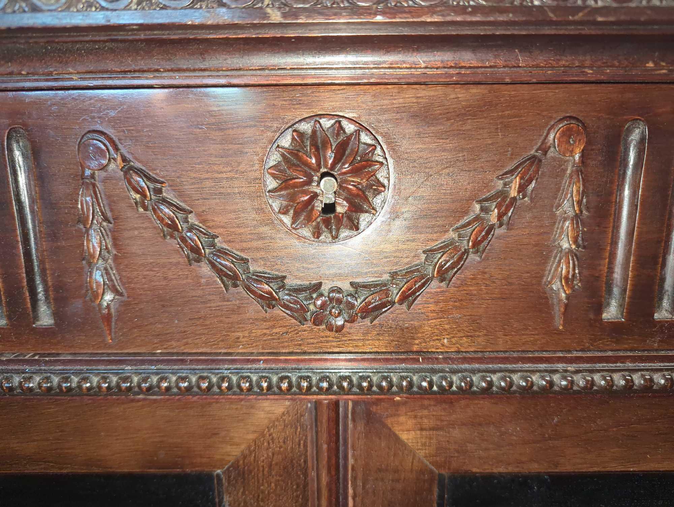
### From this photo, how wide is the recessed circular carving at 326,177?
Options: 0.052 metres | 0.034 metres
0.052 metres

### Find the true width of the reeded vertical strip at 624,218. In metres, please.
0.009 metres

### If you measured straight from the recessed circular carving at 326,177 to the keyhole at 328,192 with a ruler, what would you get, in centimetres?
0.6 centimetres

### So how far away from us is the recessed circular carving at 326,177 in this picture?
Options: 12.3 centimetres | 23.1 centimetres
23.1 centimetres

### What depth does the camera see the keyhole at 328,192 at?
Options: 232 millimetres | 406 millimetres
232 millimetres

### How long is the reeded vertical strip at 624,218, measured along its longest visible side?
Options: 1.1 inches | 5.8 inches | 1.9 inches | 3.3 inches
3.3 inches

